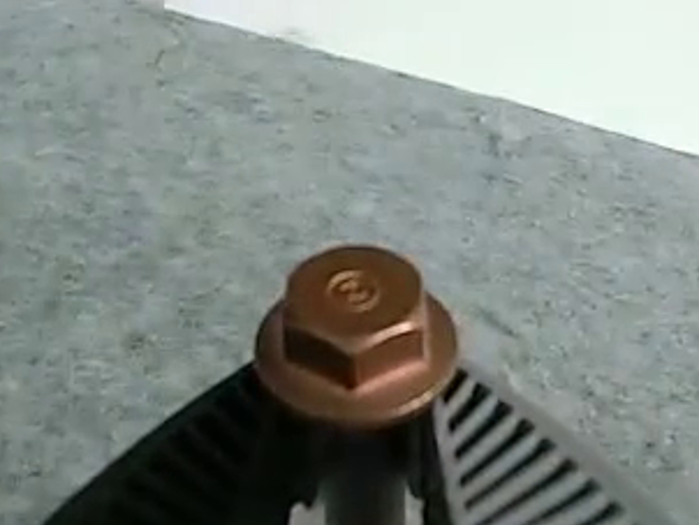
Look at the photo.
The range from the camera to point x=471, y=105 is forty-six centimetres.
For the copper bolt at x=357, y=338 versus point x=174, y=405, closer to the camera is the copper bolt at x=357, y=338.
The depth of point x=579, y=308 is thirty-seven centimetres.
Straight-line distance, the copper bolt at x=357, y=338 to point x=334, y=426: one centimetre.
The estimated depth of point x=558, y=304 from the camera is thirty-seven centimetres.
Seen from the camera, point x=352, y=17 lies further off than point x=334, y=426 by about thirty-five centimetres.
